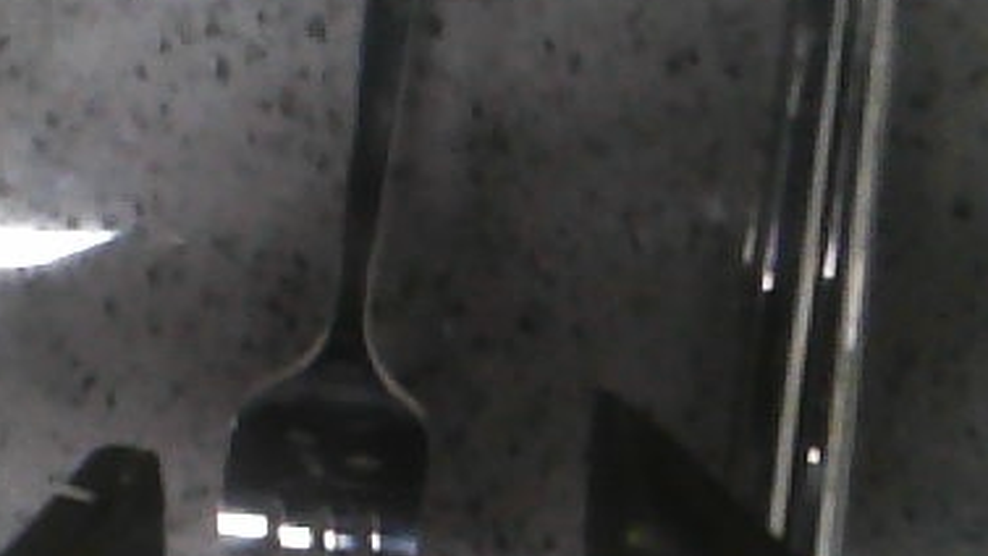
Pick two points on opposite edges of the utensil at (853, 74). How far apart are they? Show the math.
Actual size ≈ 1.3 cm
Endpoints: (785, 67), (892, 78)
Size in pixels = √((892 − 785)² + (78 − 67)²) = 108 px
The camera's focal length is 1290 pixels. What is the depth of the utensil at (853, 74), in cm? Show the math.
Depth = focal length × actual size ÷ size in pixels = 1290 × 1.3 ÷ 108 = 15.5 cm
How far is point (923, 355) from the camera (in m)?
0.163
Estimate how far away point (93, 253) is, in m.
0.159
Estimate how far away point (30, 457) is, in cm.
16.2
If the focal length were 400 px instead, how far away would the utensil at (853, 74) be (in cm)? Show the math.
Depth = focal length × actual size ÷ size in pixels = 400 × 1.3 ÷ 108 = 4.8 cm
